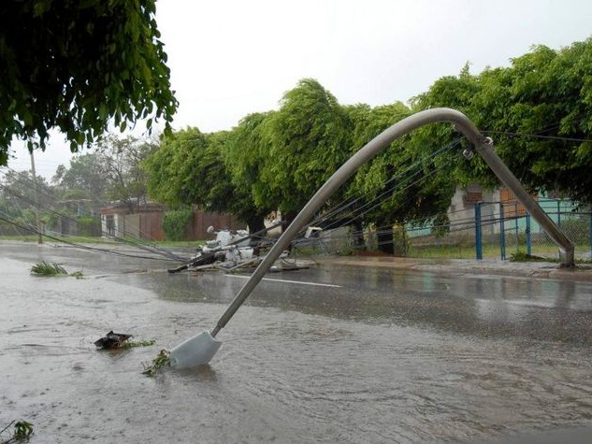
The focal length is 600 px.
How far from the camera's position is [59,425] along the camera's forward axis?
4.53 metres

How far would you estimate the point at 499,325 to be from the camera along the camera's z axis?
7818 mm

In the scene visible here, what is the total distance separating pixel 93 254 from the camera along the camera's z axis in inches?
1087

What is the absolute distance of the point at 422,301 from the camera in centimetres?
1034

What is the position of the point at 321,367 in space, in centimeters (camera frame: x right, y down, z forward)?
(25, 147, 600)

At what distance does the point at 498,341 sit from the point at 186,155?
921 inches

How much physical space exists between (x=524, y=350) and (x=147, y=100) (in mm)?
4788

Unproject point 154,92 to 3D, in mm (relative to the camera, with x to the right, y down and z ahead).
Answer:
(-889, -819, 3761)

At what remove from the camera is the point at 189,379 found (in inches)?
224

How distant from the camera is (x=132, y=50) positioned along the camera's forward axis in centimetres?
330

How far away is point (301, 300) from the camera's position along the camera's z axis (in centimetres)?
1095

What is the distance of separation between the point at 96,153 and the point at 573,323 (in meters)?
60.3

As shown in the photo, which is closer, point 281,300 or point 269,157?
point 281,300

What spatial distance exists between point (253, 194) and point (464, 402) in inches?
779

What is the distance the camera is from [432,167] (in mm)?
17750

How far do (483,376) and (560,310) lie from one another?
162 inches

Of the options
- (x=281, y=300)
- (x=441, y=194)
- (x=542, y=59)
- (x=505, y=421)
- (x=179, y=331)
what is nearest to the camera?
(x=505, y=421)

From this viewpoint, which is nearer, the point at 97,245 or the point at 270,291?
the point at 270,291

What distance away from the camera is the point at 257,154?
23240mm

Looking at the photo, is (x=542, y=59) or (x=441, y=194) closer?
(x=542, y=59)

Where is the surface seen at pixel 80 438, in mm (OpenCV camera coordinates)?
(-1531, 1544, 4252)

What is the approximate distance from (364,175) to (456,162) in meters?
4.30

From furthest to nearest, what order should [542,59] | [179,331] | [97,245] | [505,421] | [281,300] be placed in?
[97,245] > [542,59] > [281,300] > [179,331] > [505,421]
